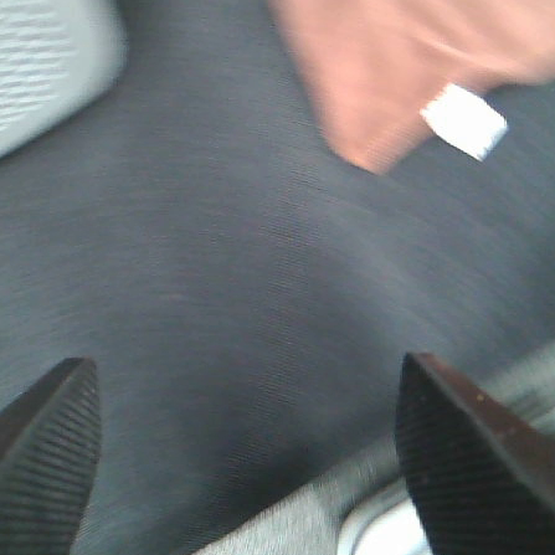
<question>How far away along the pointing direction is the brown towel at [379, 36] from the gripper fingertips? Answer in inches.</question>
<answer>10.7 inches</answer>
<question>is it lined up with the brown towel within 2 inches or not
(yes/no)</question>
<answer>No</answer>
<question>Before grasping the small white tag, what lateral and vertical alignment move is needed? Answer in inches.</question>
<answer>4.8 inches to the right, 0.6 inches up</answer>
